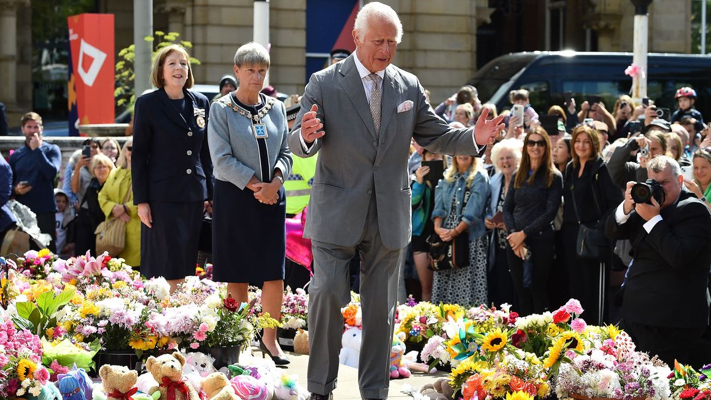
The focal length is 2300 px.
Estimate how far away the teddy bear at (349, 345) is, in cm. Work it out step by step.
Endpoints: (353, 326), (348, 366)
True size ≈ 27.8 cm
Apparent size = √((353 − 348)² + (366 − 326)²) = 40 px
Distance = focal length × true size / apparent size = 2300 × 27.8 / 40 = 1598.5 cm
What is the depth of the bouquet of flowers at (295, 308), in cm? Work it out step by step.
Endpoints: (298, 288), (294, 329)
True size ≈ 30.5 cm
Apparent size = √((298 − 294)² + (329 − 288)²) = 41 px
Distance = focal length × true size / apparent size = 2300 × 30.5 / 41 = 1711.0 cm
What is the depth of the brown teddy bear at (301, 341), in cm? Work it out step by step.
Endpoints: (301, 329), (301, 354)
True size ≈ 18.1 cm
Apparent size = 354 − 329 = 25 px
Distance = focal length × true size / apparent size = 2300 × 18.1 / 25 = 1665.2 cm
